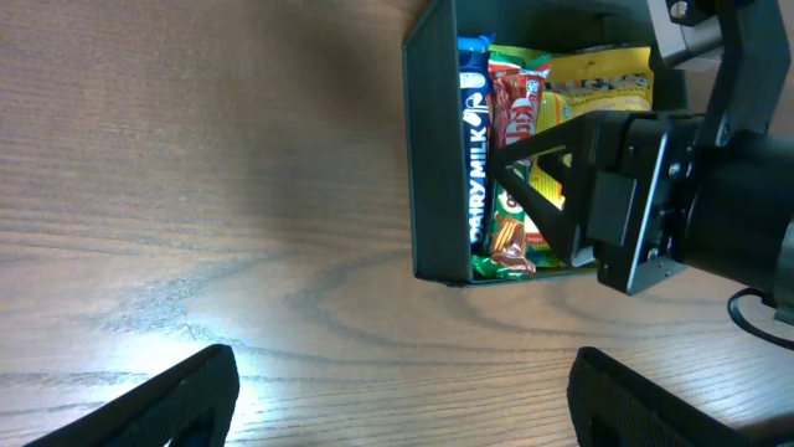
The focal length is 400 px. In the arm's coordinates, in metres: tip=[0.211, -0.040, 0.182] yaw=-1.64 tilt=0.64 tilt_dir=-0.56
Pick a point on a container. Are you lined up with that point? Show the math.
Container: pixel (552, 25)
Going straight down, the gripper lands at: (306, 297)
Gap right in the picture ≈ 0.161 m
Gap up in the picture ≈ 0.195 m
Picture right, in the arm's axes = (cos(yaw), sin(yaw)) = (cos(-1.64), sin(-1.64)) = (-0.069, -0.998)
Picture up, in the arm's axes = (-sin(yaw), cos(yaw)) = (0.998, -0.069)
Move = gap right * picture right + gap up * picture up = 0.161 * (-0.069, -0.998) + 0.195 * (0.998, -0.069) = (0.184, -0.174) m
Target = tip + move = (0.211, -0.040) + (0.184, -0.174) = (0.395, -0.214) m
Distance to move = sqrt(0.184^2 + (-0.174)^2) = 0.253 m
Lined up (within 0.02 m)? 0.253 >= 0.02, so no
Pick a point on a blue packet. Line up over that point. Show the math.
Blue packet: pixel (473, 45)
Going straight down, the gripper lands at: (306, 297)
Gap right in the picture ≈ 0.099 m
Gap up in the picture ≈ 0.171 m
Picture right, in the arm's axes = (cos(yaw), sin(yaw)) = (cos(-1.64), sin(-1.64)) = (-0.069, -0.998)
Picture up, in the arm's axes = (-sin(yaw), cos(yaw)) = (0.998, -0.069)
Move = gap right * picture right + gap up * picture up = 0.099 * (-0.069, -0.998) + 0.171 * (0.998, -0.069) = (0.164, -0.111) m
Target = tip + move = (0.211, -0.040) + (0.164, -0.111) = (0.375, -0.151) m
Distance to move = sqrt(0.164^2 + (-0.111)^2) = 0.198 m
Lined up before moving (within 0.02 m)? 0.198 >= 0.02, so no
